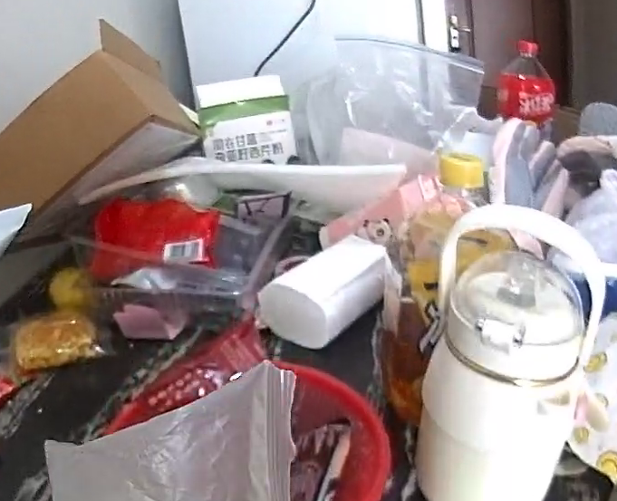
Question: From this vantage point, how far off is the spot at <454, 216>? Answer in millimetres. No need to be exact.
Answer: Looks like 365 mm.

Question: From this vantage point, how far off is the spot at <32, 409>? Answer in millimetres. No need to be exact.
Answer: Looks like 434 mm.

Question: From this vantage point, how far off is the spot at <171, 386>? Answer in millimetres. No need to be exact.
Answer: Looks like 345 mm.

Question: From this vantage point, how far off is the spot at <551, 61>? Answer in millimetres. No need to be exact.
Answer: Looks like 3404 mm.

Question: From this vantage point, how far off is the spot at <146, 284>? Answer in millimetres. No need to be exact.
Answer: Looks like 556 mm.

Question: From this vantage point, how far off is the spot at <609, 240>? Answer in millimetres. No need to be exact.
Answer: Looks like 506 mm.

